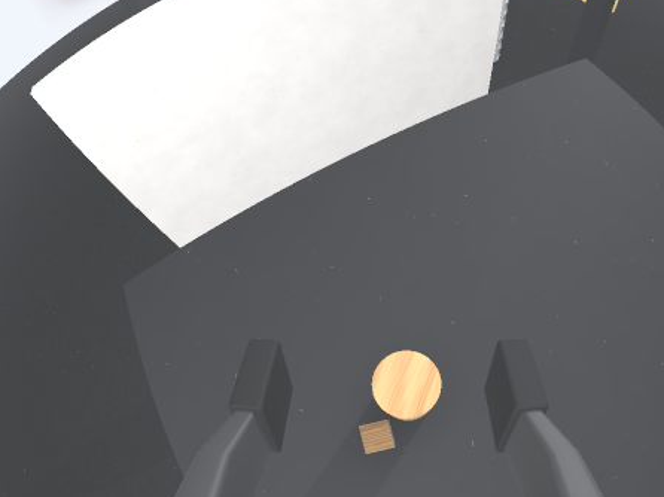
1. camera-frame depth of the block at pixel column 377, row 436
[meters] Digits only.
0.309
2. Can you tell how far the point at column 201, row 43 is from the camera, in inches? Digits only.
19.3
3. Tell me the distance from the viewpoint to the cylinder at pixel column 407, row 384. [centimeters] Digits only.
26.5
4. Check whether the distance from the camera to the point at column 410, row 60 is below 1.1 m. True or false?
true
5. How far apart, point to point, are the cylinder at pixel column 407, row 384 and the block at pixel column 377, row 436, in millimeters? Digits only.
79
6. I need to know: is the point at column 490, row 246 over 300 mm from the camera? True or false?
true
